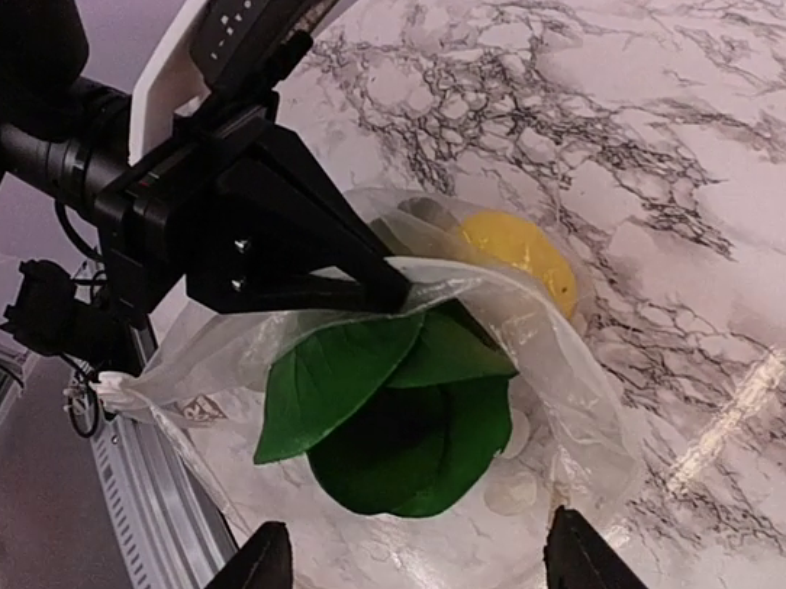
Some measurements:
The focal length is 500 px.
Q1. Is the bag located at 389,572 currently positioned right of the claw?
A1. no

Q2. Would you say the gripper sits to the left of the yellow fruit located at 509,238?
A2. yes

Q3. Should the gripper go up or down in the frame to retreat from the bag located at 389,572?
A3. up

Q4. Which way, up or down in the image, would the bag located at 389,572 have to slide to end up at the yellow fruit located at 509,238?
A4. up

